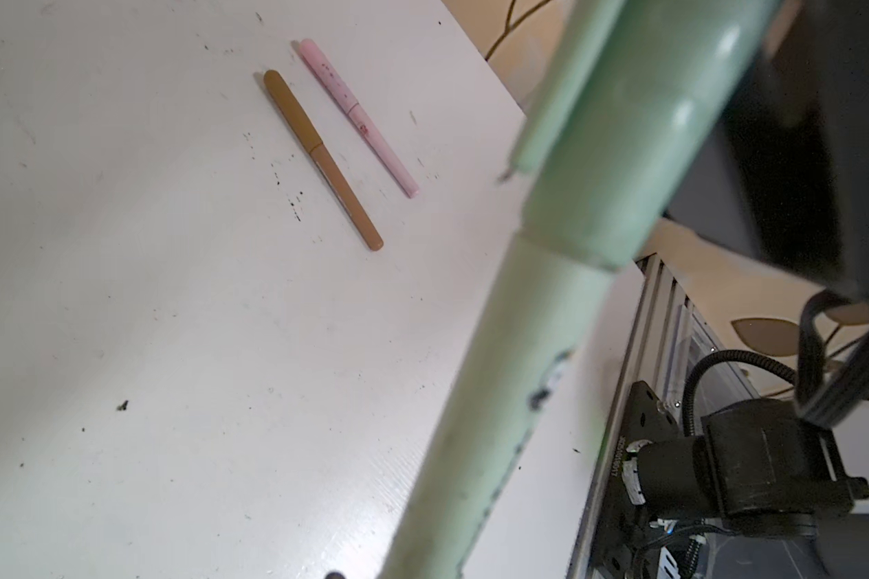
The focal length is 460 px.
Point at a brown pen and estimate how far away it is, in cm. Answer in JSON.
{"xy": [274, 83], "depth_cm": 32.2}
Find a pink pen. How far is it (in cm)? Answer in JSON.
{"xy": [315, 60], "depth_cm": 35.1}
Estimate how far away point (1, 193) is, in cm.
21.8
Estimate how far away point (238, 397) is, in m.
0.25
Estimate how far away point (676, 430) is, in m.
0.47
